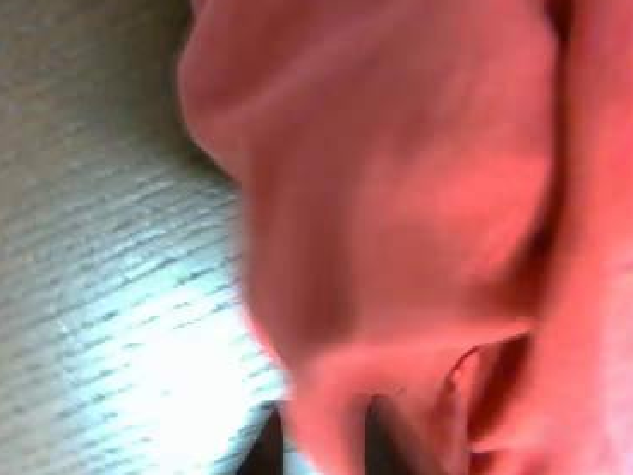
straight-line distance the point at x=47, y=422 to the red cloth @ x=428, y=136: 12.4 cm
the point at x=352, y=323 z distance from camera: 11.9 cm
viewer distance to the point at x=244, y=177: 12.0 cm
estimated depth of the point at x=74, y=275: 13.7 cm
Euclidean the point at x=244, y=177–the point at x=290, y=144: 1.3 cm
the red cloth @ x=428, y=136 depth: 11.6 cm
